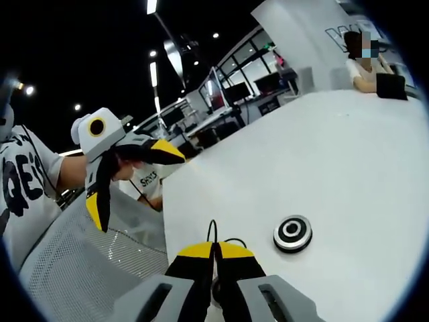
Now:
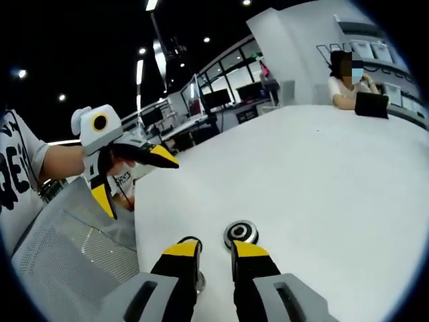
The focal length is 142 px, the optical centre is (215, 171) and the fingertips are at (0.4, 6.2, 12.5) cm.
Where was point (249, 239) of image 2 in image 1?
[303, 238]
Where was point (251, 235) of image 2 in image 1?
[305, 233]
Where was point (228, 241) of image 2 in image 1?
[279, 240]
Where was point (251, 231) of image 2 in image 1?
[306, 229]
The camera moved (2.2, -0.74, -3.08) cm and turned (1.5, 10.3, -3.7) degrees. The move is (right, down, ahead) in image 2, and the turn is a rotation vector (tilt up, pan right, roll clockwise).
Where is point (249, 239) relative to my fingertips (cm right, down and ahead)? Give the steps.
In image 1: (303, 238)
Lens distortion: too large to triangulate
Depth by eye ≈ 14.9 cm
Right of the camera ≈ 3.9 cm
Down from the camera ≈ 7.9 cm
From the fingertips = (right, down, depth) − fingertips = (3.9, 7.9, 14.9) − (0.4, 6.2, 12.5) = (3.5, 1.7, 2.4) cm
Between the fingers? no
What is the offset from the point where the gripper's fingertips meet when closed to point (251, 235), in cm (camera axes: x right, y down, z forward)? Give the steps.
In image 1: (305, 233)
Lens distortion: too large to triangulate
Depth by eye ≈ 15.2 cm
Right of the camera ≈ 4.1 cm
Down from the camera ≈ 7.5 cm
From the fingertips = (right, down, depth) − fingertips = (4.1, 7.5, 15.2) − (0.4, 6.2, 12.5) = (3.7, 1.3, 2.7) cm
Between the fingers? no
